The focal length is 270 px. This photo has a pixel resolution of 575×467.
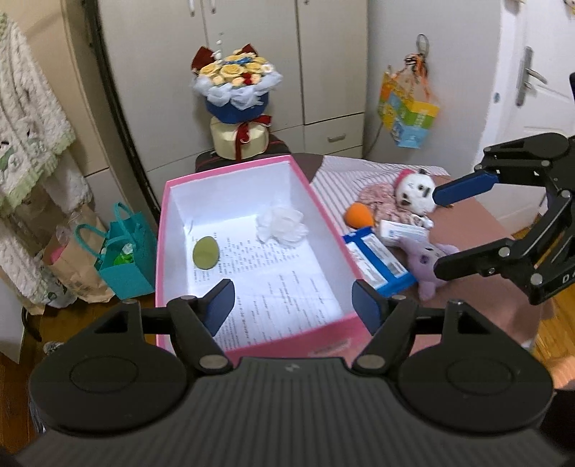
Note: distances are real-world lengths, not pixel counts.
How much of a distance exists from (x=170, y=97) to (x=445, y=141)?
3.219 ft

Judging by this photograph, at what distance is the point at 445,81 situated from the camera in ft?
2.288

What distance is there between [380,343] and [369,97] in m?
1.327

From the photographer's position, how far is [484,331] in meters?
0.064

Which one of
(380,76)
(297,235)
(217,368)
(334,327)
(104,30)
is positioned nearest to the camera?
(217,368)

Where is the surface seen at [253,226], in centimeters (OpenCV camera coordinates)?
(-6.3, 0.7, 45.2)

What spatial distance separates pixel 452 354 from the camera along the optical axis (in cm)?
5.7

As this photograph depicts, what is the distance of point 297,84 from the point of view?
0.986 meters

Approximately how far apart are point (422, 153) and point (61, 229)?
147.3cm

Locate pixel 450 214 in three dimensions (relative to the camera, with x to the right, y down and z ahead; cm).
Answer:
(31.3, -1.5, 45.9)

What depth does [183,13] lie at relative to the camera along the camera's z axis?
63.5 cm

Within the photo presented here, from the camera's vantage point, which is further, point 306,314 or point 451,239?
point 451,239

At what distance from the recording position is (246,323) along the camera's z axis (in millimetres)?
323

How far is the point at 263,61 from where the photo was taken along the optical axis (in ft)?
2.299

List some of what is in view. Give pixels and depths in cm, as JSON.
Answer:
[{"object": "purple plush", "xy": [427, 259], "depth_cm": 34.3}, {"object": "orange ball", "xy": [359, 214], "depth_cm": 42.4}, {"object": "blue-and-white packet", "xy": [377, 262], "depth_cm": 36.2}, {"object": "teal bag", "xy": [122, 266], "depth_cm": 76.7}, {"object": "white-faced plush doll", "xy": [413, 190], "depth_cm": 41.6}, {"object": "green sponge egg", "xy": [206, 252], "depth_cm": 37.6}]

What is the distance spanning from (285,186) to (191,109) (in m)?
0.655

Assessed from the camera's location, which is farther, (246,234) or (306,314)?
(246,234)

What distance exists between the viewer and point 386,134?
3.770 feet
